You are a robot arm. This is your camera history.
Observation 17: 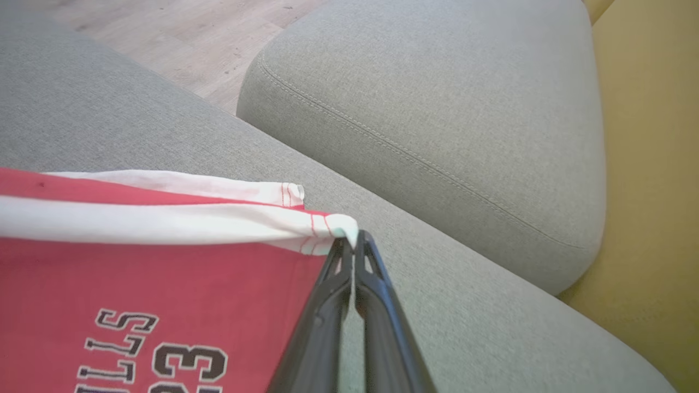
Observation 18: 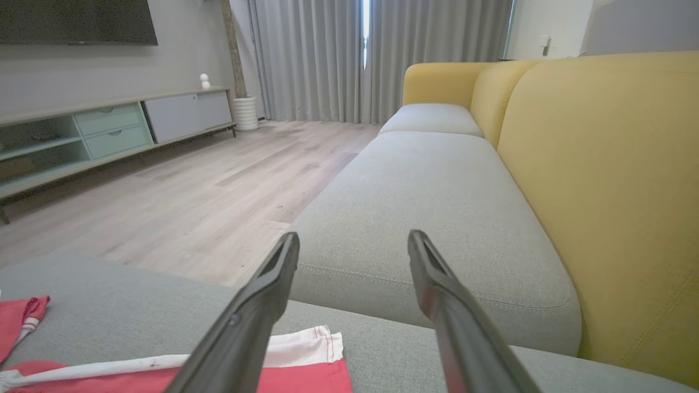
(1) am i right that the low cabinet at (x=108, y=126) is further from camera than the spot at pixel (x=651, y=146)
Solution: Yes
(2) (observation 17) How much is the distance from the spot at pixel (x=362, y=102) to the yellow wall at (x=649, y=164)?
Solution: 424 mm
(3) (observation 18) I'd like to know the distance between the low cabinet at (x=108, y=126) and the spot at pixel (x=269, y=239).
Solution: 1516 mm
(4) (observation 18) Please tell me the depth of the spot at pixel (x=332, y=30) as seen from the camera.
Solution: 3025 mm
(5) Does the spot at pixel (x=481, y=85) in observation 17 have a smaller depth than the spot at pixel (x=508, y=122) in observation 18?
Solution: Yes
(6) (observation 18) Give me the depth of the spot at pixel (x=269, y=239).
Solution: 1138 mm
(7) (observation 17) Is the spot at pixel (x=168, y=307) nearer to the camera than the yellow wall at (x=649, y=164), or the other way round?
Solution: The spot at pixel (x=168, y=307)
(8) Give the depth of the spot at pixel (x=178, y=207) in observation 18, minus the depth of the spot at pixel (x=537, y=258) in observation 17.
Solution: 1081 mm
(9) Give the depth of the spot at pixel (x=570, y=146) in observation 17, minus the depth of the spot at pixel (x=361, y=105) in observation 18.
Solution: -2928 mm
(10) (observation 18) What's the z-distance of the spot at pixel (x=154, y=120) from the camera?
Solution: 1959 mm
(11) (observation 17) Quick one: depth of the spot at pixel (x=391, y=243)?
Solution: 223 mm
